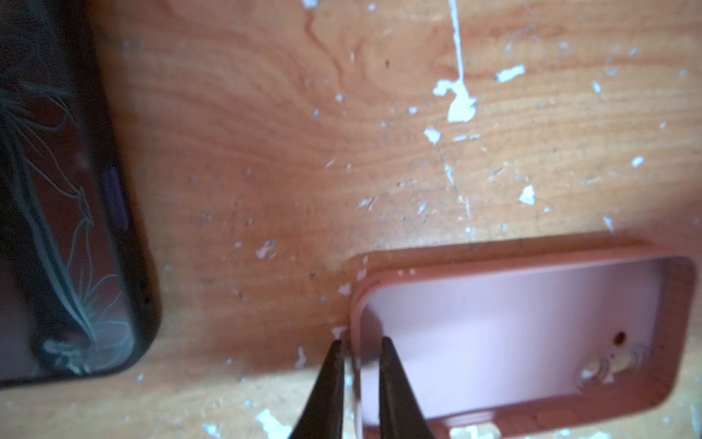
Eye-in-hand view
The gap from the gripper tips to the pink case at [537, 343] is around 0.08 m.
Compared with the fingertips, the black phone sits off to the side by 0.08 m to the left.
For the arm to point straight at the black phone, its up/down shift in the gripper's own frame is 0.03 m up.
